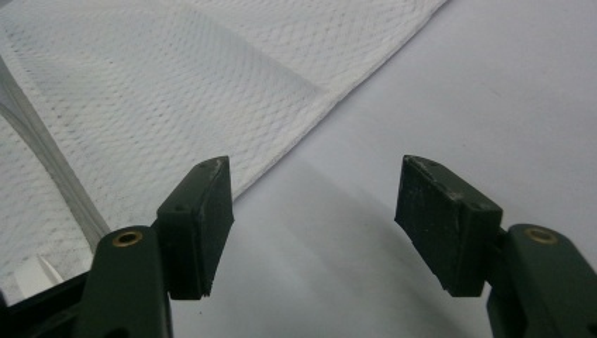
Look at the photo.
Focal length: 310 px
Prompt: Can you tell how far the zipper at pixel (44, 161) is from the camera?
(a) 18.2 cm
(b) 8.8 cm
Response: a

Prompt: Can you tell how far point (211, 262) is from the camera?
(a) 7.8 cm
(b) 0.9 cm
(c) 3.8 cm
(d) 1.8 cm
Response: a

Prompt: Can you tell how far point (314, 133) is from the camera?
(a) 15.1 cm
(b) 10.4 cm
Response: a

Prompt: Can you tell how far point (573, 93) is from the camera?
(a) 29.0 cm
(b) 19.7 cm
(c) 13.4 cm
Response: c

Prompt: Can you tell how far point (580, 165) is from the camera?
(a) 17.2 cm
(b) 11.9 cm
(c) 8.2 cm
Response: b

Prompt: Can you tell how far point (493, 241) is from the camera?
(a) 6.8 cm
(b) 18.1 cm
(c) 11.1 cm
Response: a

